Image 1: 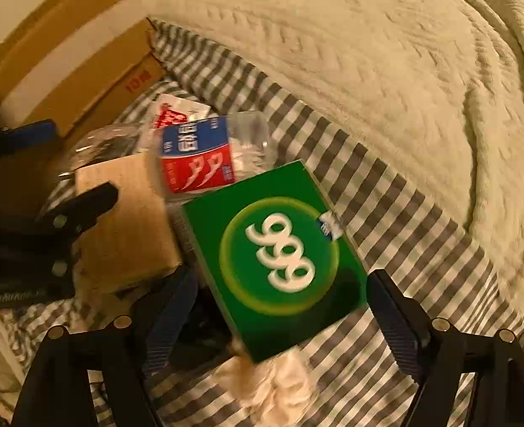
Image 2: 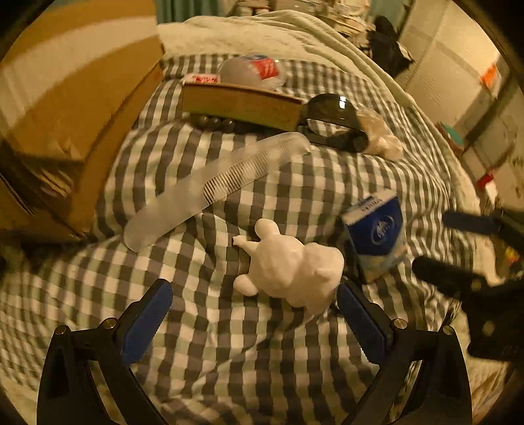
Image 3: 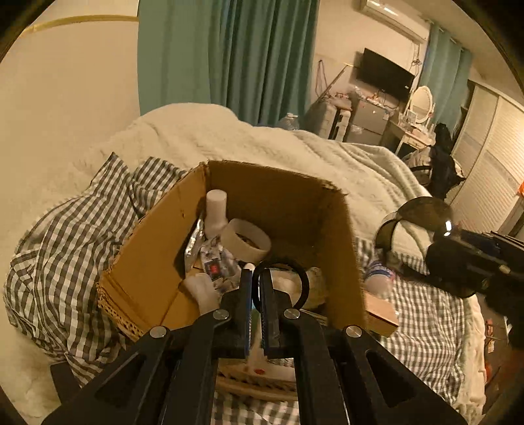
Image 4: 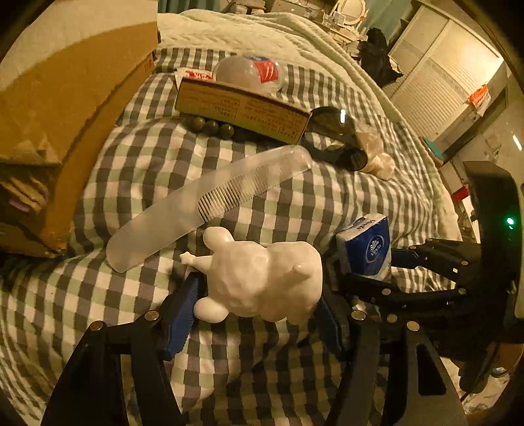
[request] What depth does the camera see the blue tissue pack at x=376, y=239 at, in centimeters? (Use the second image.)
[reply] It's about 13.4 centimetres away.
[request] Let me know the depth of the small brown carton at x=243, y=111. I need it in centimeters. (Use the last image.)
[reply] Somewhere near 13.4 centimetres.
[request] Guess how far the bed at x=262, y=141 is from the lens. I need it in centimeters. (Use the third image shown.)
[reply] Roughly 59.5 centimetres from the viewpoint.
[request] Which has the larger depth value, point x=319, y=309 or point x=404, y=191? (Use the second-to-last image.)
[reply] Looks like point x=404, y=191.
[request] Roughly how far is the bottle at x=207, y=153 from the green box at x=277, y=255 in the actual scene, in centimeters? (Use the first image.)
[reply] About 10.0 centimetres apart.
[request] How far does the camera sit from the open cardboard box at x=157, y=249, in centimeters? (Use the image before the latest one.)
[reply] 21.2 centimetres from the camera.
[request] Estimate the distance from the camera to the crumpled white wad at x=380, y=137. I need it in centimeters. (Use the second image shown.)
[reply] Around 17.8 centimetres.
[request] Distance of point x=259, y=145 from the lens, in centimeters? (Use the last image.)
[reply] It's 14.7 centimetres away.
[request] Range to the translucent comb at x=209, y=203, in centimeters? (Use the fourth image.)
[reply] Roughly 12.2 centimetres from the viewpoint.
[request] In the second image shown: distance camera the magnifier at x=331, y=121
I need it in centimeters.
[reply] It's roughly 16.1 centimetres from the lens.
